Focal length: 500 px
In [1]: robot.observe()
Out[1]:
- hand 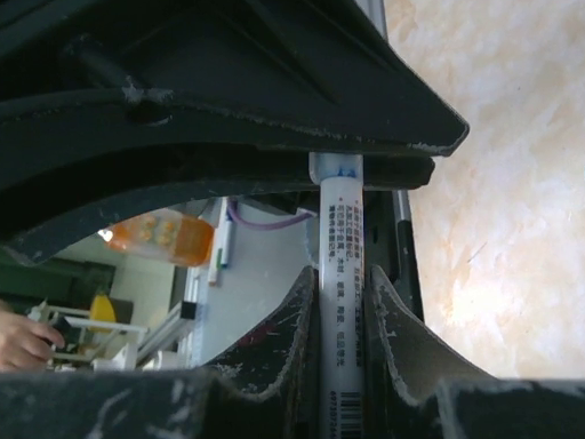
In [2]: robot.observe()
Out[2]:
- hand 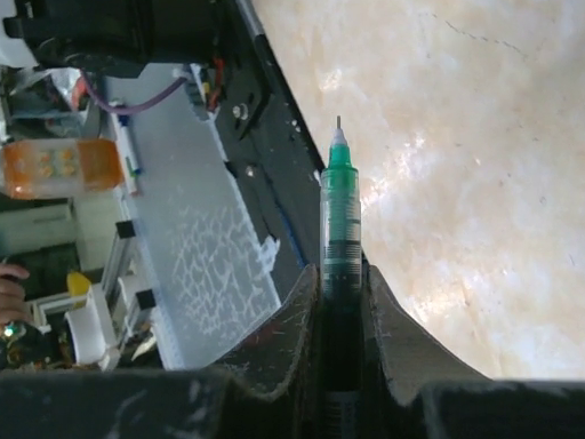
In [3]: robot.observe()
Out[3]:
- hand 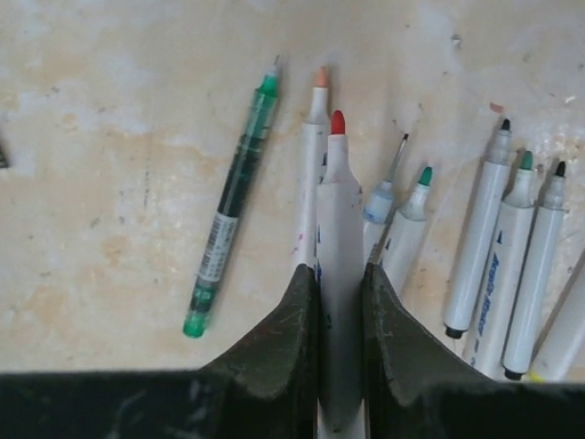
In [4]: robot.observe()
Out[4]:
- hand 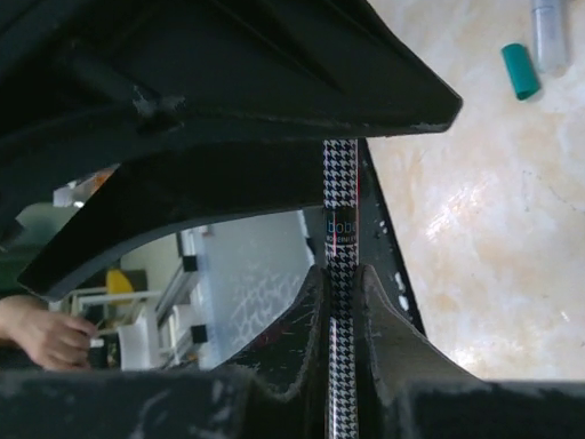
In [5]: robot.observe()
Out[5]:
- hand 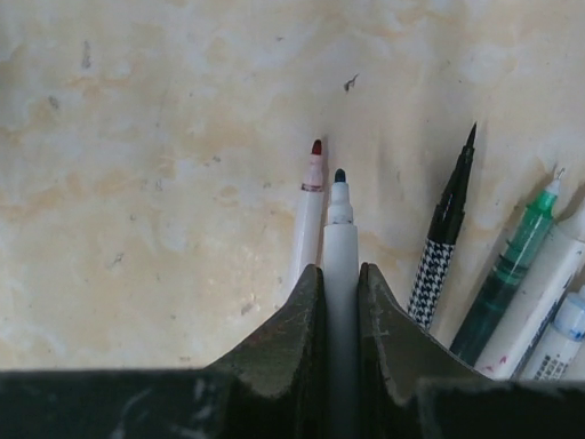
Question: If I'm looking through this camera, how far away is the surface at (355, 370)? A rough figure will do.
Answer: 4 in.

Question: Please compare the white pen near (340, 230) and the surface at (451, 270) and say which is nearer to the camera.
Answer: The white pen near (340, 230).

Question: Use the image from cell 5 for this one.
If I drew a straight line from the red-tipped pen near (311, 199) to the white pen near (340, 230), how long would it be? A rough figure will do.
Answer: 2 in.

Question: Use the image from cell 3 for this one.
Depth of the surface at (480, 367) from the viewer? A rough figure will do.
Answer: 8 in.

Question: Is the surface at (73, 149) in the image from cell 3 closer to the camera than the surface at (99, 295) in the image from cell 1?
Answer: Yes.

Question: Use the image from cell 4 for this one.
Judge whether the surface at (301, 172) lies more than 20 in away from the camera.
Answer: No.

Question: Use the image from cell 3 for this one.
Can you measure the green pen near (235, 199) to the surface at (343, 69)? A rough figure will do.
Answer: 3 in.

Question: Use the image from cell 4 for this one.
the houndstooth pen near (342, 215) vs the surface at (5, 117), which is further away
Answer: The houndstooth pen near (342, 215).

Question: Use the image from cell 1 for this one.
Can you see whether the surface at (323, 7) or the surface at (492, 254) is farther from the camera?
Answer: The surface at (492, 254).

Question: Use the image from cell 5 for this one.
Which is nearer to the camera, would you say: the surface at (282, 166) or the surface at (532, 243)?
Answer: The surface at (532, 243).

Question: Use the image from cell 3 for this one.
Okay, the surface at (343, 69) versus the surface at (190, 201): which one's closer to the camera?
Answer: The surface at (343, 69).

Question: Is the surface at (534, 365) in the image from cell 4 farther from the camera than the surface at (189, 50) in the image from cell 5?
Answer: Yes.

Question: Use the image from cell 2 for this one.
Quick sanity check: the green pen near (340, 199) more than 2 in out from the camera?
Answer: Yes.

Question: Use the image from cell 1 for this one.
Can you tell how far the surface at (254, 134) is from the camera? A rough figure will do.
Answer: 5 in.

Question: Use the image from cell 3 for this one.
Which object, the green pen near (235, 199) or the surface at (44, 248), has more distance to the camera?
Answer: The surface at (44, 248).

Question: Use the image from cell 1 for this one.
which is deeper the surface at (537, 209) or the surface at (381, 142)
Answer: The surface at (537, 209).

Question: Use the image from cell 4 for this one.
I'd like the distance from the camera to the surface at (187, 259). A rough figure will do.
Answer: 34 in.

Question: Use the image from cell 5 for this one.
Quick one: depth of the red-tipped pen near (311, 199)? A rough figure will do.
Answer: 7 in.

